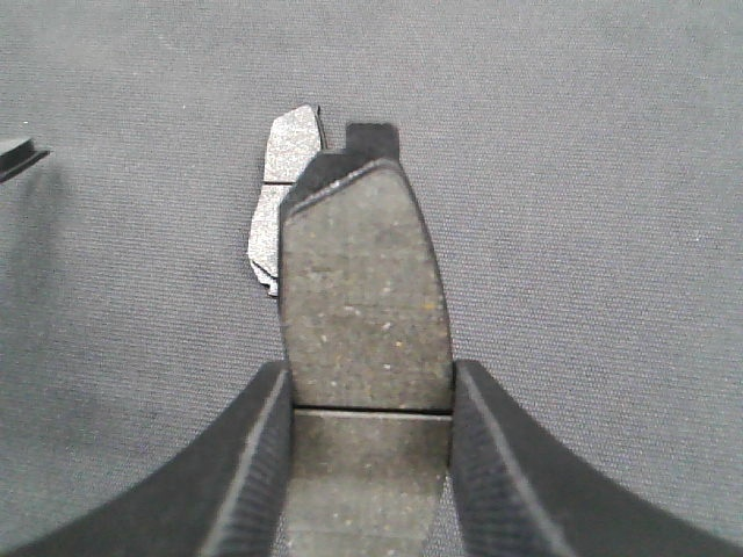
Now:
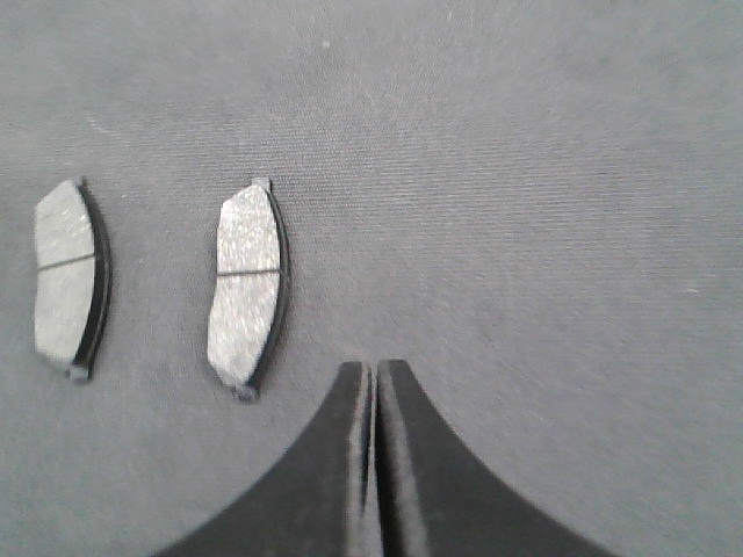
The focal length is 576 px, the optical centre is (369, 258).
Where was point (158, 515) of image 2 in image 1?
[189, 387]
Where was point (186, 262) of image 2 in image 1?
[234, 172]
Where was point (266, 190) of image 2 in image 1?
[314, 113]
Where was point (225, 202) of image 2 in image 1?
[276, 119]
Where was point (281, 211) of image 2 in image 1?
[326, 134]
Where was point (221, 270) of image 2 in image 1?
[266, 179]
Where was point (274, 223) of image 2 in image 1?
[319, 142]
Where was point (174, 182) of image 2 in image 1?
[230, 100]
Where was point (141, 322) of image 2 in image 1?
[188, 219]
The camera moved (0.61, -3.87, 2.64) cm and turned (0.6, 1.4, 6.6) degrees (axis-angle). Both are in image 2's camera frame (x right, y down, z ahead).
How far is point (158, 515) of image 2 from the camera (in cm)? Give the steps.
Same point in image 1: (189, 387)
Lens distortion: small
With the camera's turn undone = (189, 387) rotated by (-0.6, -1.4, -6.6) degrees = (190, 415)
Disparity in y = 415 - 515 = -100 px
Pixels from centre = 415 - 258 = 157 px
Depth = (focal length × move down - pixels from centre × move ahead) / disparity = (576 × (-3.87) - 157 × 2.64) / (-100) = (-2229.12 - 414.48) / (-100) = -2643.6 / (-100) = 26.4 cm
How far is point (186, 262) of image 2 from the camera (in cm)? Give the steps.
Same point in image 1: (234, 172)
Lens distortion: small
With the camera's turn undone = (234, 172) rotated by (-0.6, -1.4, -6.6) degrees = (211, 195)
Disparity in y = 195 - 262 = -67 px
Pixels from centre = 195 - 258 = -63 px
Depth = (focal length × move down - pixels from centre × move ahead) / disparity = (576 × (-3.87) - (-63) × 2.64) / (-67) = (-2229.12 - (-166.32)) / (-67) = -2062.8 / (-67) = 30.8 cm
